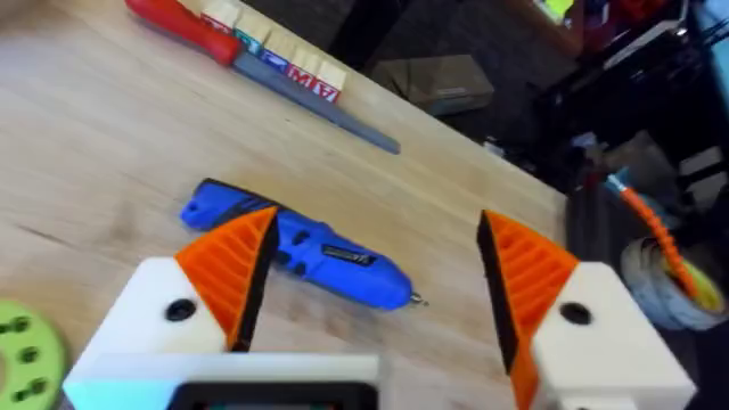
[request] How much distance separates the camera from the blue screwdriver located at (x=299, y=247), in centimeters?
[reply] approximately 33.5 cm
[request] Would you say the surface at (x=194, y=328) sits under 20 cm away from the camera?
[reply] yes
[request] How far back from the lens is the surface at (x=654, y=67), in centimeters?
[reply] approximately 198.8 cm
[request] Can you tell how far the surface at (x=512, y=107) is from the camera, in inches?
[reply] approximately 94.7 in
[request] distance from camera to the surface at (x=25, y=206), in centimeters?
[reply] approximately 28.8 cm
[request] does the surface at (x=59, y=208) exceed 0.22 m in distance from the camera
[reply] yes
